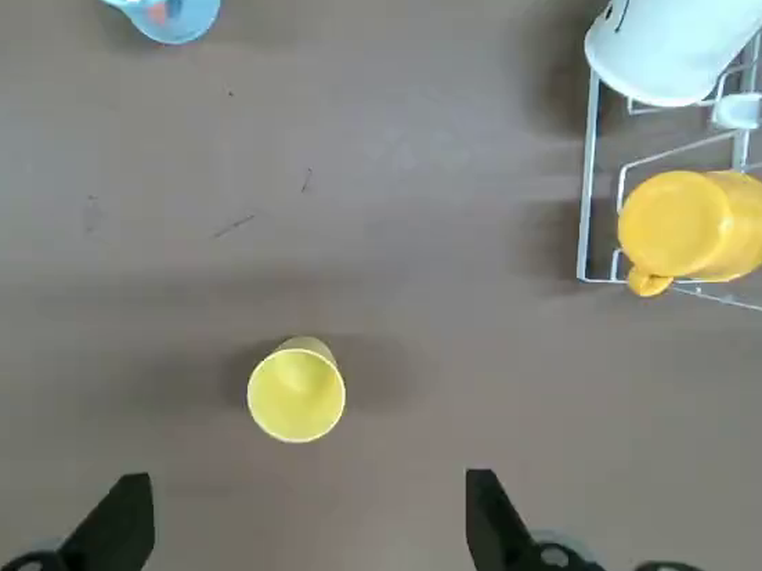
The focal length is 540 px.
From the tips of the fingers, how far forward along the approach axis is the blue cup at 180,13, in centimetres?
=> ~27.3 centimetres
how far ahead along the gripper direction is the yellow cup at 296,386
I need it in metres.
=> ~0.280 metres
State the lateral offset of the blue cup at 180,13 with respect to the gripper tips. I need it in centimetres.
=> left: 11.5 centimetres
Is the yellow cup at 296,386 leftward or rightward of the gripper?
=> left
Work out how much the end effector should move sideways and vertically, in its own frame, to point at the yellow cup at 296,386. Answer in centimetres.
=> left: 3.1 centimetres, then down: 6.1 centimetres
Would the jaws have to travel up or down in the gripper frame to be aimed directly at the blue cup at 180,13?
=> up
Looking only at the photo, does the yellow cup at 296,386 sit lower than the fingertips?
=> no
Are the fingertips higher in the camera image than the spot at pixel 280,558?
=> yes
